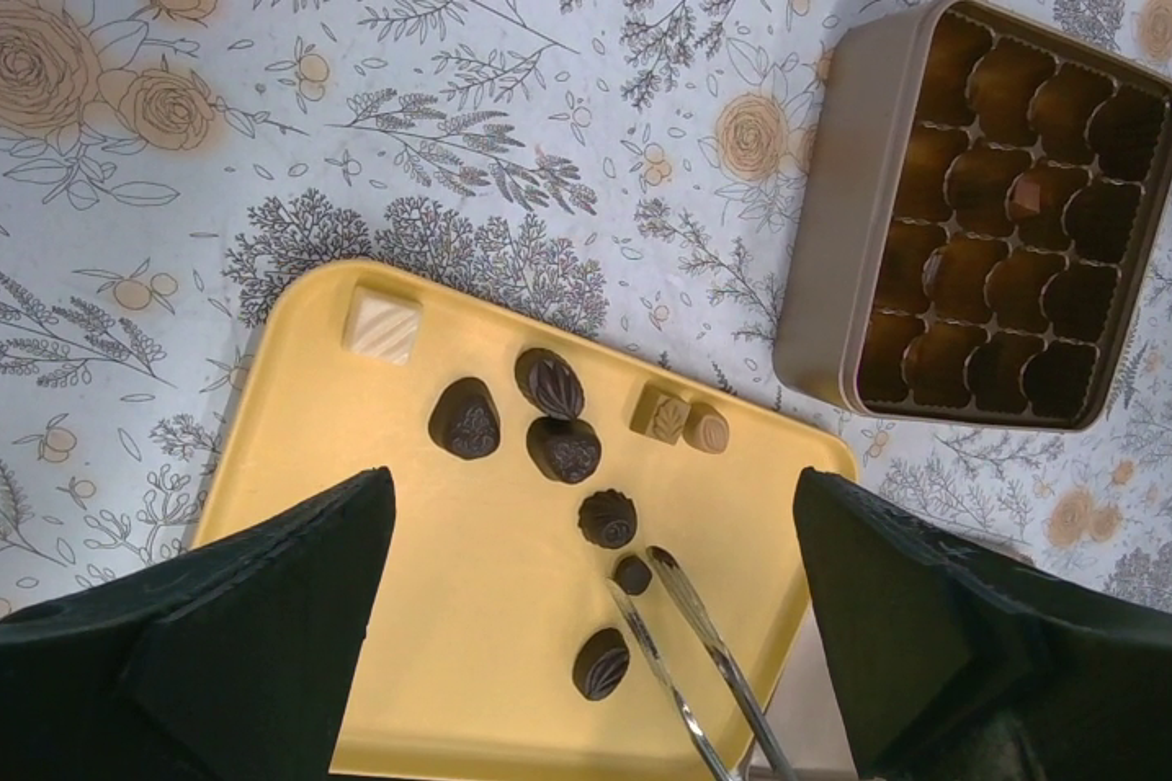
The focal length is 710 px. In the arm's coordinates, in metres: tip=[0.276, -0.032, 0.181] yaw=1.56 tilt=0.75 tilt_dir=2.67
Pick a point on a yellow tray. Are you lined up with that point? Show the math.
Yellow tray: pixel (468, 711)
Where the gripper would land if it went straight down: (452, 364)
Gap right in the picture ≈ 0.001 m
Gap up in the picture ≈ -0.174 m
Picture right, in the arm's axes = (cos(yaw), sin(yaw)) = (cos(1.56), sin(1.56)) = (0.011, 1.000)
Picture up, in the arm's axes = (-sin(yaw), cos(yaw)) = (-1.000, 0.011)
Move = gap right · picture right + gap up · picture up = 0.001 · (0.011, 1.000) + (-0.174) · (-1.000, 0.011) = (0.174, -0.001) m
New position = tip + move = (0.276, -0.032) + (0.174, -0.001) = (0.450, -0.033) m
Distance to move = √(0.174² + (-0.001)²) = 0.174 m
Lined up (within 0.02 m)? 0.174 ≥ 0.02, so no
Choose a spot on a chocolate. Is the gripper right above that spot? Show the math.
Chocolate: pixel (463, 425)
Where the gripper would land if it went straight down: (452, 364)
Gap right in the picture ≈ 0.000 m
Gap up in the picture ≈ -0.024 m
Picture right, in the arm's axes = (cos(yaw), sin(yaw)) = (cos(1.56), sin(1.56)) = (0.011, 1.000)
Picture up, in the arm's axes = (-sin(yaw), cos(yaw)) = (-1.000, 0.011)
Move = gap right · picture right + gap up · picture up = 0.000 · (0.011, 1.000) + (-0.024) · (-1.000, 0.011) = (0.024, 0.000) m
New position = tip + move = (0.276, -0.032) + (0.024, 0.000) = (0.300, -0.032) m
Distance to move = √(0.024² + 0.000²) = 0.024 m
Lined up (within 0.02 m)? 0.024 ≥ 0.02, so no
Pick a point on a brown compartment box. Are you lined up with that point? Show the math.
Brown compartment box: pixel (983, 208)
Where the gripper would land if it went straight down: (452, 364)
Gap right in the picture ≈ 0.252 m
Gap up in the picture ≈ 0.069 m
Picture right, in the arm's axes = (cos(yaw), sin(yaw)) = (cos(1.56), sin(1.56)) = (0.011, 1.000)
Picture up, in the arm's axes = (-sin(yaw), cos(yaw)) = (-1.000, 0.011)
Move = gap right · picture right + gap up · picture up = 0.252 · (0.011, 1.000) + 0.069 · (-1.000, 0.011) = (-0.066, 0.253) m
New position = tip + move = (0.276, -0.032) + (-0.066, 0.253) = (0.210, 0.221) m
Distance to move = √((-0.066)² + 0.253²) = 0.261 m
Lined up (within 0.02 m)? 0.261 ≥ 0.02, so no
